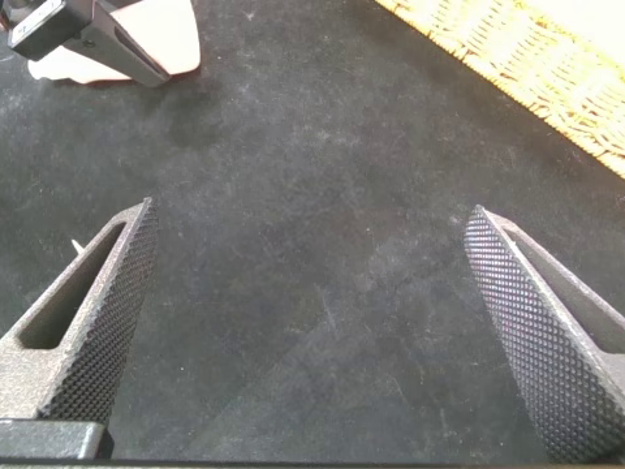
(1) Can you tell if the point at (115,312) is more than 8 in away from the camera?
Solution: no
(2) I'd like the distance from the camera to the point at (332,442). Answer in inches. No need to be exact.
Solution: It's roughly 9 in from the lens.
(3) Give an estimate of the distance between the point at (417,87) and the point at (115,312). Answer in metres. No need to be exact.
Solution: Somewhere around 0.26 m.
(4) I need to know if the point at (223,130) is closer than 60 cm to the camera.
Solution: yes
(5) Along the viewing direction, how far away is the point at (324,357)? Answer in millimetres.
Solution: About 243 mm from the camera.
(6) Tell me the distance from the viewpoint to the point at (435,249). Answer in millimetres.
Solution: That's 263 mm.
